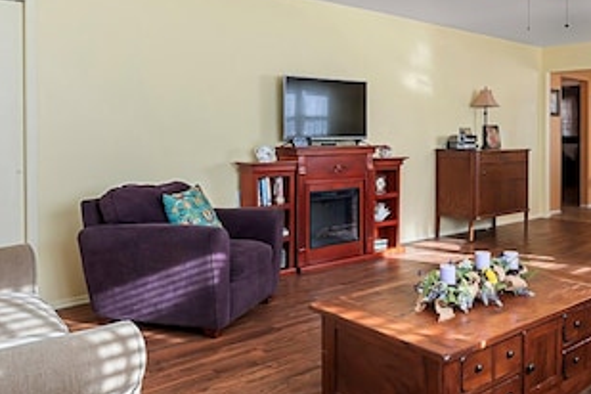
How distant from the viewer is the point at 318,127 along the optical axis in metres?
4.91

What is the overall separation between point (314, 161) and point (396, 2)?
1675 millimetres

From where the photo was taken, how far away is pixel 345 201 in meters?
5.03

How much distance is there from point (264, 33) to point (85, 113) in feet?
5.17

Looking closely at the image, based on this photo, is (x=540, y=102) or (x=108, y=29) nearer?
(x=108, y=29)

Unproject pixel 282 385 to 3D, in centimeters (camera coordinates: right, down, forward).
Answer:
(-4, 85, 270)

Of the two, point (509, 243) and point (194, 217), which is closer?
point (194, 217)

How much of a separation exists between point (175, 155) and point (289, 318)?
1557 mm

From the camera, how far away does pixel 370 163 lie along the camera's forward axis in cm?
502

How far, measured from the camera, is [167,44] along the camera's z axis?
13.7ft

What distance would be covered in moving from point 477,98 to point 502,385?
4.76 metres

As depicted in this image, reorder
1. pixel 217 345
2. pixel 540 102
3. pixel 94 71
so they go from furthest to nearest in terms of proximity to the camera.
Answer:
1. pixel 540 102
2. pixel 94 71
3. pixel 217 345

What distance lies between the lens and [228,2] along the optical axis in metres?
4.42

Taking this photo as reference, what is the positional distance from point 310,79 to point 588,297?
3142 millimetres

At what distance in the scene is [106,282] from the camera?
3.44m

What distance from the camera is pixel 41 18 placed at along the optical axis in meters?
3.69

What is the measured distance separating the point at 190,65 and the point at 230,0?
641mm

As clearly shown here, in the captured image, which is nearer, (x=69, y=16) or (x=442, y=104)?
(x=69, y=16)

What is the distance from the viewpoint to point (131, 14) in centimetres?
400

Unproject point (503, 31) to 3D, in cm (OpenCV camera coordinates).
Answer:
(242, -192, 605)

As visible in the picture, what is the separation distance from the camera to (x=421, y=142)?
5932 millimetres

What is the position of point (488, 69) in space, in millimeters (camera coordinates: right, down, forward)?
(2362, -1556, 6438)

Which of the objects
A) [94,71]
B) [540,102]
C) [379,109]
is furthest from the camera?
[540,102]
